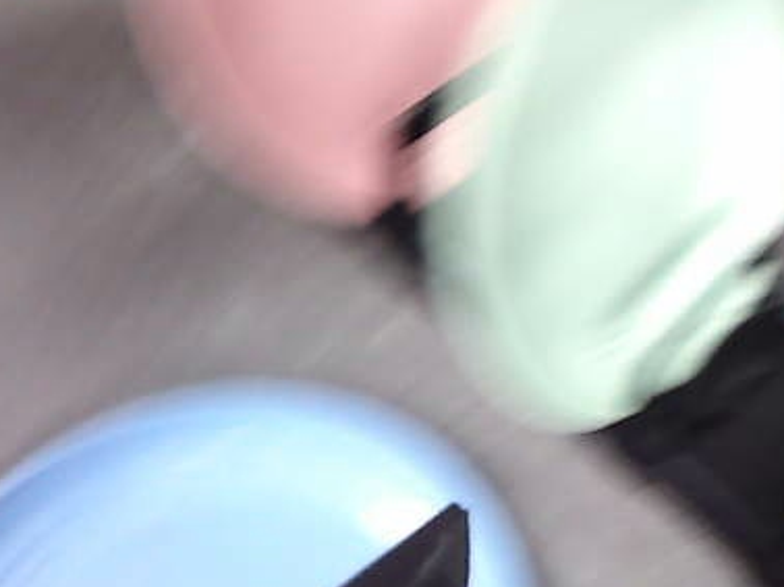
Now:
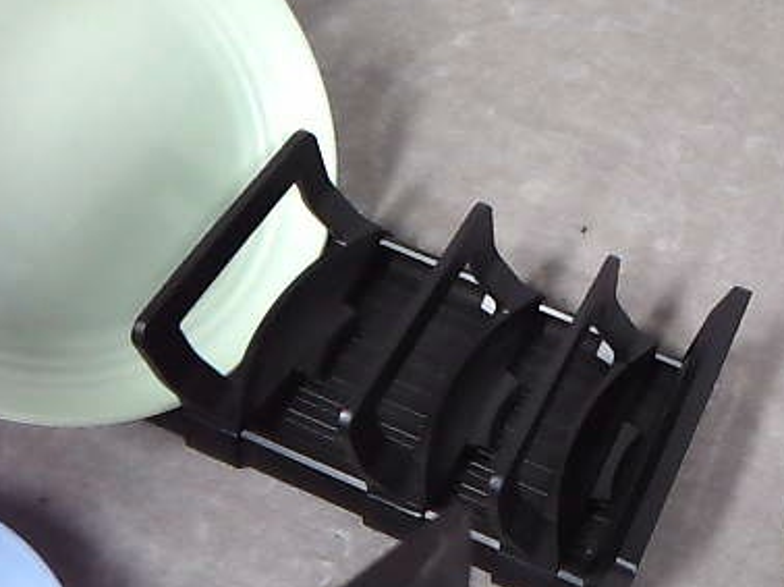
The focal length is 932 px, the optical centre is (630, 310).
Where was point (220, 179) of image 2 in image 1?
[689, 211]
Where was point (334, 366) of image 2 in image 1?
[742, 416]
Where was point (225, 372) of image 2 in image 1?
[668, 398]
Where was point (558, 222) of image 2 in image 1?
out of view
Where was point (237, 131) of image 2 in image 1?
[716, 171]
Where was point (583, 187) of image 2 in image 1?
out of view
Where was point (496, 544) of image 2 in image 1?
out of view
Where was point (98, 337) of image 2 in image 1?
[582, 334]
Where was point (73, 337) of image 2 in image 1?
[567, 329]
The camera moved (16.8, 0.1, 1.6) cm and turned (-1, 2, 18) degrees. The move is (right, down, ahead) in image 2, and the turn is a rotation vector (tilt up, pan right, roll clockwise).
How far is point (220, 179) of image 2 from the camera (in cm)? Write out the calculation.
In image 1: (689, 211)
Lens distortion: small
Corrected for the turn = (689, 211) rotated by (1, -2, -18) degrees = (621, 187)
Shift in x = 621 - 220 = 401 px
Pixels from centre = 621 - 630 = -9 px
Depth = (focal length × move right - pixels from centre × move ahead) / shift = (932 × 16.8 - (-9) × 1.6) / 401 = (15657.6 - (-14.4)) / 401 = 15672 / 401 = 39.1 cm
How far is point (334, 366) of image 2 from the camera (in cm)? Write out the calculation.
In image 1: (742, 416)
Lens distortion: small
Corrected for the turn = (742, 416) rotated by (1, -2, -18) degrees = (734, 365)
Shift in x = 734 - 334 = 400 px
Pixels from centre = 734 - 630 = 104 px
Depth = (focal length × move right - pixels from centre × move ahead) / shift = (932 × 16.8 - 104 × 1.6) / 400 = (15657.6 - 166.4) / 400 = 15491.2 / 400 = 38.7 cm
